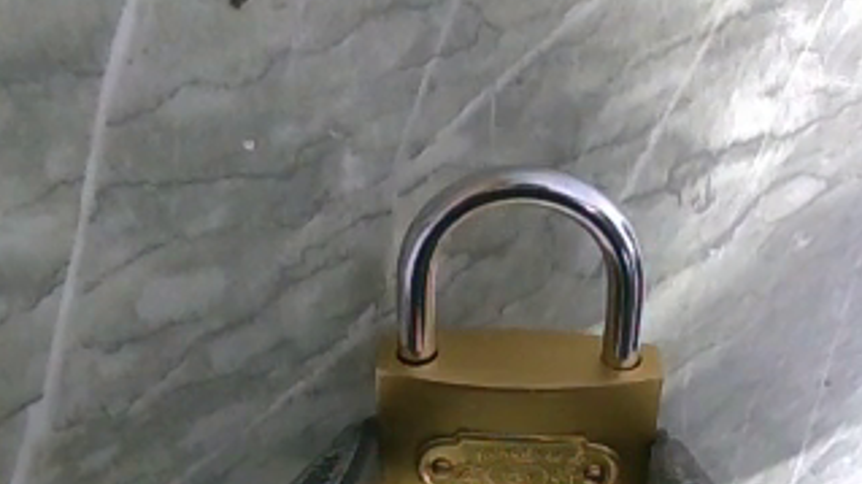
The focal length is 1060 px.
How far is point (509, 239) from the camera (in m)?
0.14
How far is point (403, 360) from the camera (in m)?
0.14
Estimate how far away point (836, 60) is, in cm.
16.6
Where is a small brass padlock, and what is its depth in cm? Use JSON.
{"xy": [512, 431], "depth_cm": 13.7}
